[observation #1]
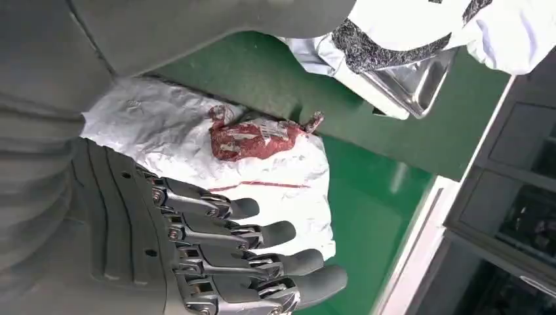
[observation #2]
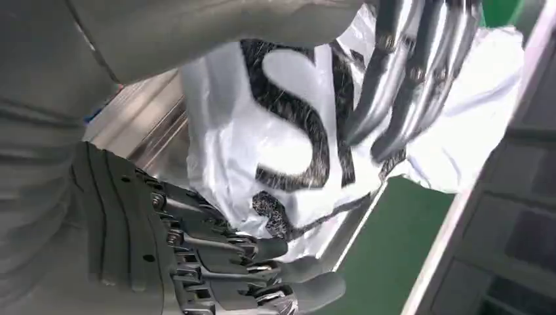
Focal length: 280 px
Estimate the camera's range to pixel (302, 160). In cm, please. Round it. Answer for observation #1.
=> 32 cm
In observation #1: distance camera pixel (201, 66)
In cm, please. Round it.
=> 25 cm
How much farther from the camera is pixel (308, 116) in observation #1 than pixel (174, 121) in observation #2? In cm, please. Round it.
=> 16 cm
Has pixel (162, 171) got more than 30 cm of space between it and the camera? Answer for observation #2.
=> no
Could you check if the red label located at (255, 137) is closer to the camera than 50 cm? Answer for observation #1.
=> yes
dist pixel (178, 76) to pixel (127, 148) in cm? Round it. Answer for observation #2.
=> 6 cm
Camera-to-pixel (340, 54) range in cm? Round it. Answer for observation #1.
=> 21 cm
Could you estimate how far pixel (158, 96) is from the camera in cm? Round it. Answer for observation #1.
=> 24 cm
